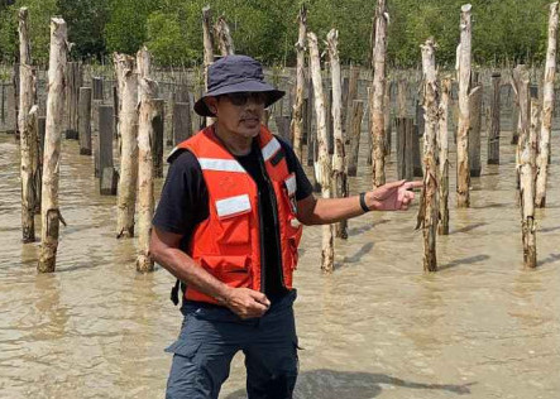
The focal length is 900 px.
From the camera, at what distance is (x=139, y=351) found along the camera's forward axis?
610cm

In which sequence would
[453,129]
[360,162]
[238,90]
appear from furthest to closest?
[453,129] → [360,162] → [238,90]

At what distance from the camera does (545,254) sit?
29.2 feet

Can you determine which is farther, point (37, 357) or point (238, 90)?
point (37, 357)

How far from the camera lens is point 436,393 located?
5.30 meters

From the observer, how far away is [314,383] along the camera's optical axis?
18.0 feet

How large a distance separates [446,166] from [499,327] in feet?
9.86

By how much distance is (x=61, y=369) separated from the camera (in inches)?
228

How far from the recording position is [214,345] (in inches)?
171

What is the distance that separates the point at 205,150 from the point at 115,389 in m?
1.88

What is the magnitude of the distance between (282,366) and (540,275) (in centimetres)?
413

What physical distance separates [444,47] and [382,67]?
27.8 m

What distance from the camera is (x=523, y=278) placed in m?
8.00

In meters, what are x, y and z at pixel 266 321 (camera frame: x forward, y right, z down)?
(4.45, -0.07, 0.59)

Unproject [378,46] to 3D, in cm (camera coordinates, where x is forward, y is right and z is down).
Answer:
(989, 109, -170)

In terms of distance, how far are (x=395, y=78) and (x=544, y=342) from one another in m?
20.4

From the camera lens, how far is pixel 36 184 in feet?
31.8

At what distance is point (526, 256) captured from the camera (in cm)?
830

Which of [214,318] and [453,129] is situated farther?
[453,129]

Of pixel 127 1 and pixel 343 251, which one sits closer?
pixel 343 251

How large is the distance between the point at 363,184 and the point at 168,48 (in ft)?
77.3

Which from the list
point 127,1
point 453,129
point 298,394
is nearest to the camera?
point 298,394

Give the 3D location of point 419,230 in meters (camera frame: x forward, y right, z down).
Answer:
(10.04, 1.55, 0.34)
